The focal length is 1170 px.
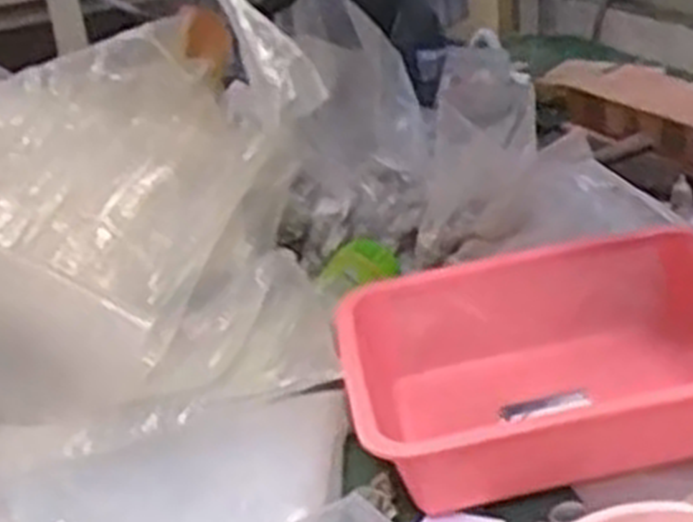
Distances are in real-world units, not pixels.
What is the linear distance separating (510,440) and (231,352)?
9.19 inches

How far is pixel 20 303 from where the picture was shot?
0.95 m

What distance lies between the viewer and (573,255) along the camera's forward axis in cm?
94.8

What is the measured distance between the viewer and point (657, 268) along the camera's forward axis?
3.116ft

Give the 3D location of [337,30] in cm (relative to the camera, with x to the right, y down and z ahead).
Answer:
(-0.9, -22.2, 112.7)

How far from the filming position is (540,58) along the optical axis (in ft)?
5.38

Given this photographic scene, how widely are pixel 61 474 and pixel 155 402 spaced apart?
0.08 m

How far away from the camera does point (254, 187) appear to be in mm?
971

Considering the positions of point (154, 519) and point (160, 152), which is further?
point (160, 152)

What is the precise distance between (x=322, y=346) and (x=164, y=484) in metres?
0.14

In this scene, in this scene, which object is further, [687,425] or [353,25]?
[353,25]

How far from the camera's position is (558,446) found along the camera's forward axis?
2.551 ft

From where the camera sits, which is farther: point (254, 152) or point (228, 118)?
point (228, 118)

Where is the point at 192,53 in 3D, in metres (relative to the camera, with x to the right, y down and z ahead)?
(-0.156, -0.210, 1.199)

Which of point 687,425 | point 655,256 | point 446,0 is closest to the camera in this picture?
point 687,425

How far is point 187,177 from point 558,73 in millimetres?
642

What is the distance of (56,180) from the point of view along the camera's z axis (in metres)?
1.04

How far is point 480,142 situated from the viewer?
3.338ft

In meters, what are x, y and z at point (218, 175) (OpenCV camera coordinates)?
(-0.110, -0.074, 1.024)

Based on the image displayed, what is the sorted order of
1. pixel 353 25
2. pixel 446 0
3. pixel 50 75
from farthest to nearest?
pixel 446 0
pixel 50 75
pixel 353 25

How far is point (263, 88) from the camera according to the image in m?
0.79

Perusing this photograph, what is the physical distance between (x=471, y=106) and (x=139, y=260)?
709 mm

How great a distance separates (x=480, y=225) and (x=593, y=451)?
30.3cm
